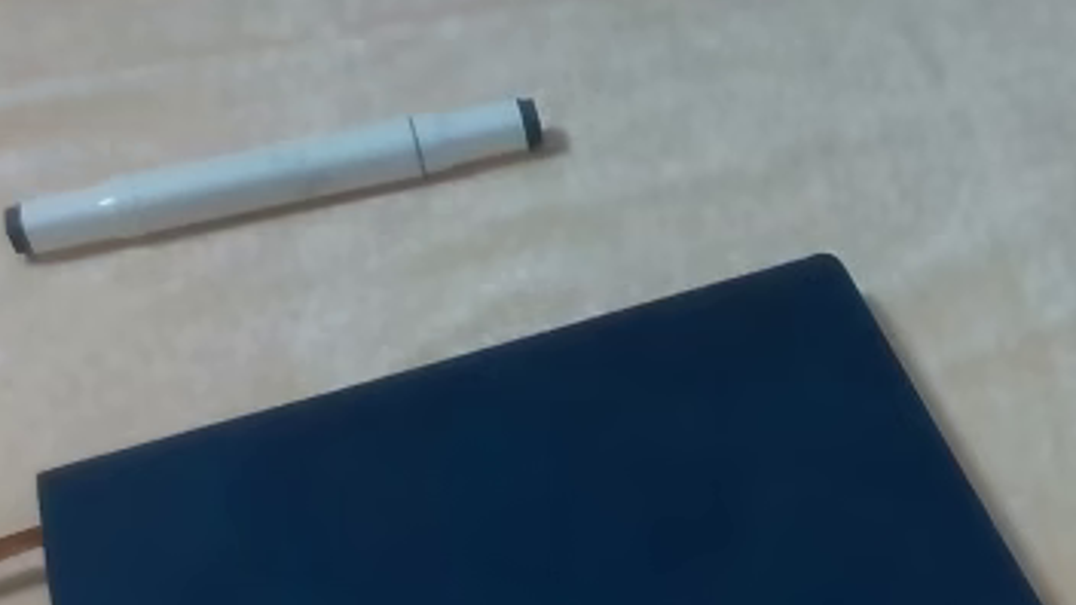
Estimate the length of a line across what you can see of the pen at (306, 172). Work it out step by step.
Physical size ≈ 14.9 cm
Endpoints: (6, 235), (542, 123)
Size in the image = √((542 - 6)² + (235 - 123)²) = 548 px
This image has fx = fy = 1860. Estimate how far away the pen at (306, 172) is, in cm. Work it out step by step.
Distance from the camera = focal length × physical size / size in the image = 1860 × 14.9 / 548 = 50.6 cm
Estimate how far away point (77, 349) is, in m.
0.499
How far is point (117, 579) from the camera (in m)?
0.429
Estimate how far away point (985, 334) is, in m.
0.497
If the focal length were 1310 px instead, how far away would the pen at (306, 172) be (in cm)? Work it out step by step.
Distance from the camera = focal length × physical size / size in the image = 1310 × 14.9 / 548 = 35.6 cm
